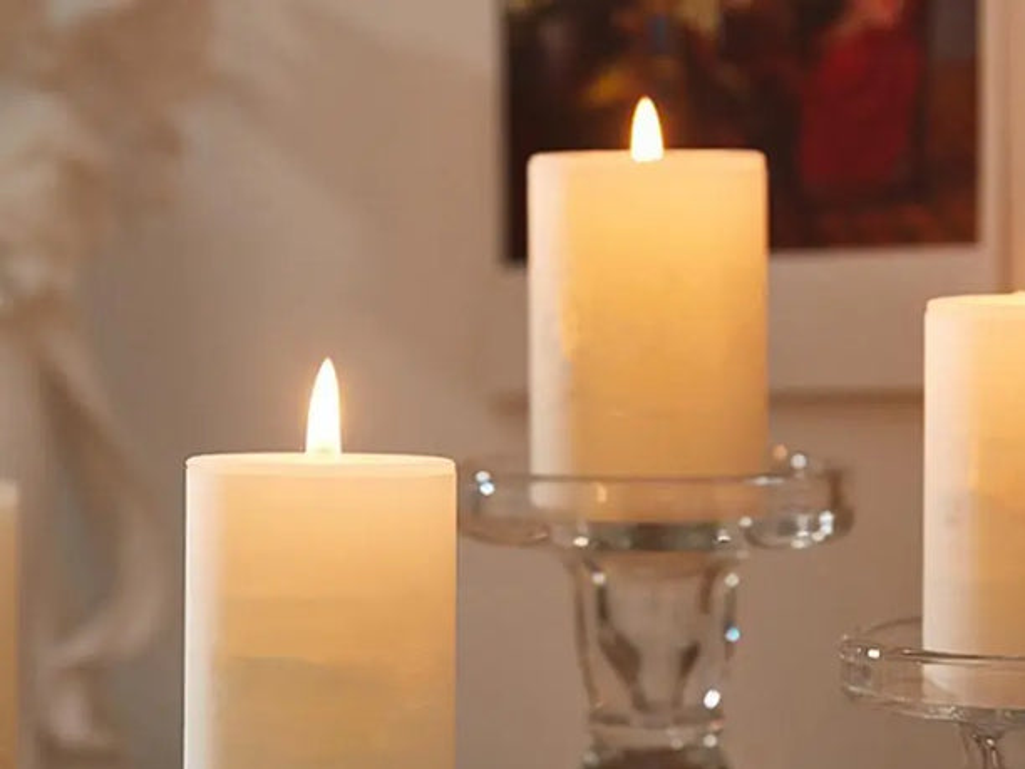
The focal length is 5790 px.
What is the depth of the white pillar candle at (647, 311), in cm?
124.1
